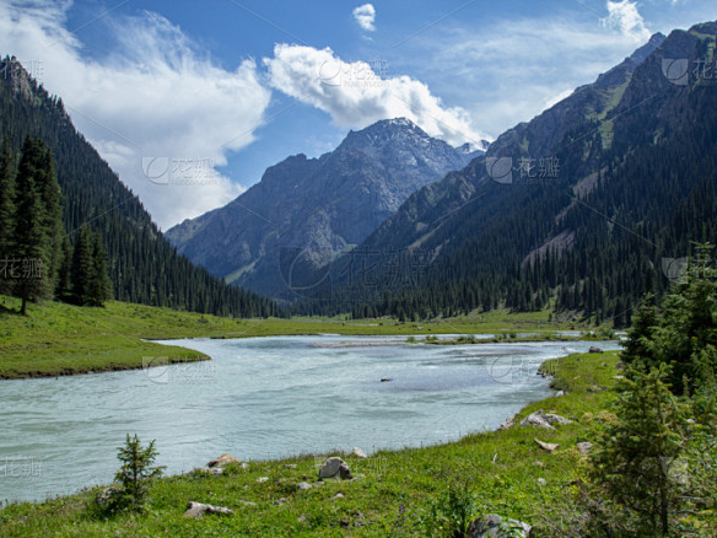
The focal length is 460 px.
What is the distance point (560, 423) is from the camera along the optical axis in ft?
59.6

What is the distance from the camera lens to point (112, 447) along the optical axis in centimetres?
1861

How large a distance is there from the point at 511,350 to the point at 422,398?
1556 inches

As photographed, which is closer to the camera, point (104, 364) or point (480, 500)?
point (480, 500)

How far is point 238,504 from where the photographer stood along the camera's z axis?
427 inches

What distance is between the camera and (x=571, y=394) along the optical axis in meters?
25.5

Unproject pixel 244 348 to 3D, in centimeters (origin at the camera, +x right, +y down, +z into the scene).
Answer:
(-1782, 1245, 7107)

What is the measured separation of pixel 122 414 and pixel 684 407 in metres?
25.9

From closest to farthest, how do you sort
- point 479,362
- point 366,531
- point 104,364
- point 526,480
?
1. point 366,531
2. point 526,480
3. point 104,364
4. point 479,362

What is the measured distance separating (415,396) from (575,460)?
23.3m

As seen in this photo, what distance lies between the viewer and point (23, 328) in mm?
46398

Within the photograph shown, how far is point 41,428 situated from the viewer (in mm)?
21429

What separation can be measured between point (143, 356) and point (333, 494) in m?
41.9

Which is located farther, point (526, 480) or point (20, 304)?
point (20, 304)

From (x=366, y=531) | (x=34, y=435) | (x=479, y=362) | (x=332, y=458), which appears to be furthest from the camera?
(x=479, y=362)

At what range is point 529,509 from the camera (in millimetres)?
8134

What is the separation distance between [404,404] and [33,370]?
30.2 m

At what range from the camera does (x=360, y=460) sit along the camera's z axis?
14.7 m

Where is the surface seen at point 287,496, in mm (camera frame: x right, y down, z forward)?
(-1765, 5687, 11325)

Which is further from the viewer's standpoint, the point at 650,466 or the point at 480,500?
the point at 480,500

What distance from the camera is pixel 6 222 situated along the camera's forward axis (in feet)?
178

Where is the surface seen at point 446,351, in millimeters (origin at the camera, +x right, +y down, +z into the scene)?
(12658, 12010, 65925)

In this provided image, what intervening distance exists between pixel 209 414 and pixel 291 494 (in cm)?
1523
